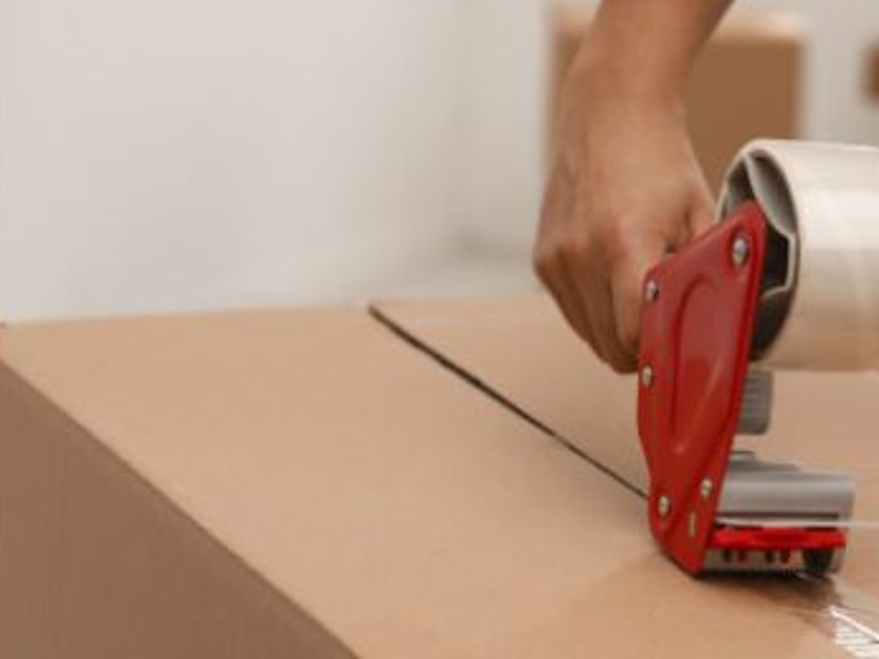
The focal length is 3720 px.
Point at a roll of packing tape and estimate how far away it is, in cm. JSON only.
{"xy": [827, 252], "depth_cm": 158.4}
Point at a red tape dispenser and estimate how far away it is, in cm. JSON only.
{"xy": [761, 323], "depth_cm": 162.1}
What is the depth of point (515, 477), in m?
1.771
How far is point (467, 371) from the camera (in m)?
1.944
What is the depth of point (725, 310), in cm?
162.1
